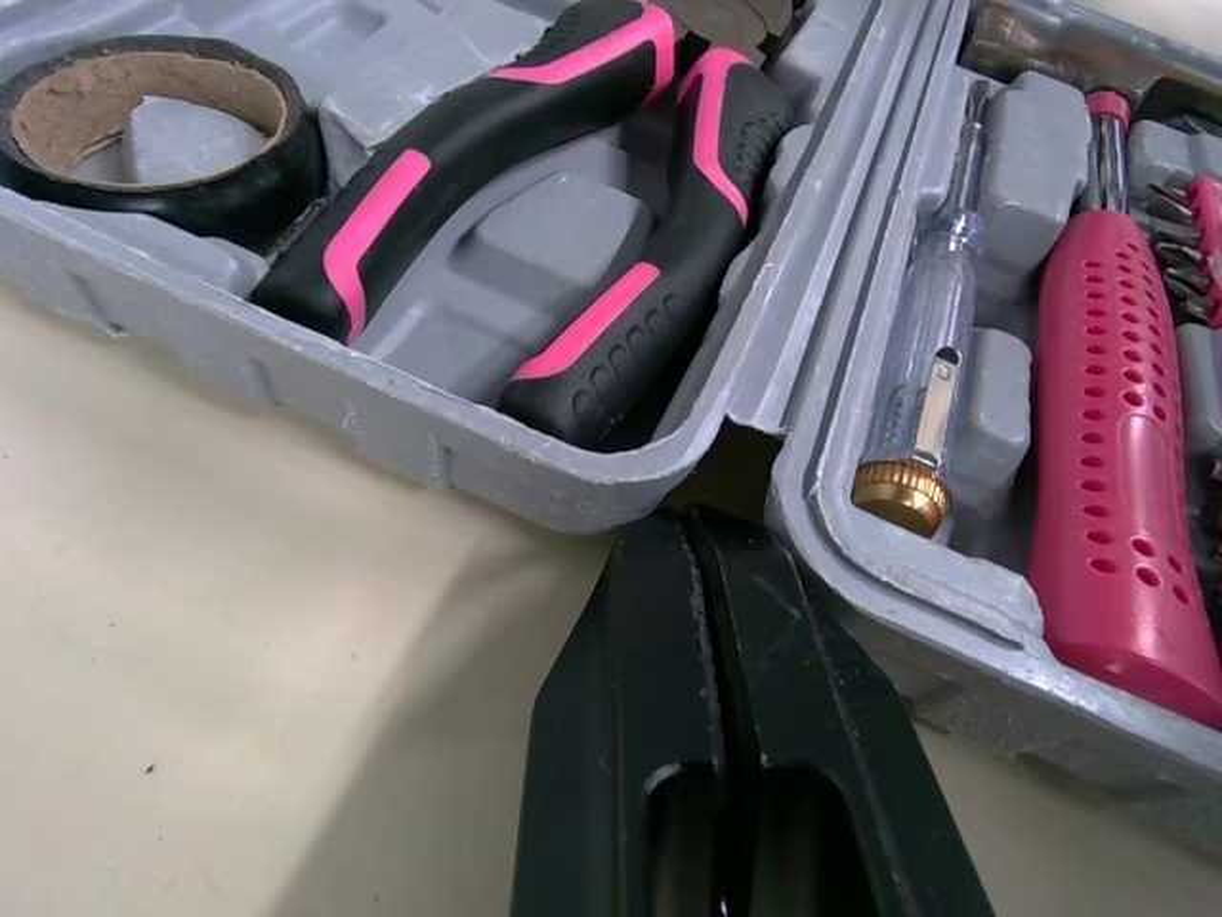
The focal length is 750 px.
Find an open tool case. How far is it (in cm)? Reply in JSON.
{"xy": [451, 459], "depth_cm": 8.5}
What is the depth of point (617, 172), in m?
0.132
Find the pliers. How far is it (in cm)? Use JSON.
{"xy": [650, 266], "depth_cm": 9.8}
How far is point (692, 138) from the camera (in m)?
0.121
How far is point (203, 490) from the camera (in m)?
0.091
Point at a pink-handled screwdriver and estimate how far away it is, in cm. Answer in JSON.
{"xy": [1125, 438], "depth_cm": 10.1}
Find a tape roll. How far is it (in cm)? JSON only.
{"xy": [268, 180], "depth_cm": 10.1}
